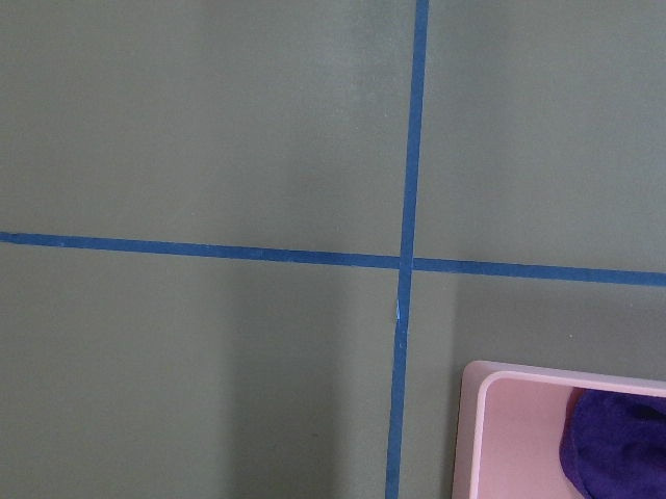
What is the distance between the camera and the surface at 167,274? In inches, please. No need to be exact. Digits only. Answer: 16
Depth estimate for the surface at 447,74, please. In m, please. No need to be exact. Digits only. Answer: 0.39
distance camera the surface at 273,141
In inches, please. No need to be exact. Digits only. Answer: 16
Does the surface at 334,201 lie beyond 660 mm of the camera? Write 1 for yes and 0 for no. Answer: 0
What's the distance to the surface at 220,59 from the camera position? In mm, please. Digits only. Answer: 406
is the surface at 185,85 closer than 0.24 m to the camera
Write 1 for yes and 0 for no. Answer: 0
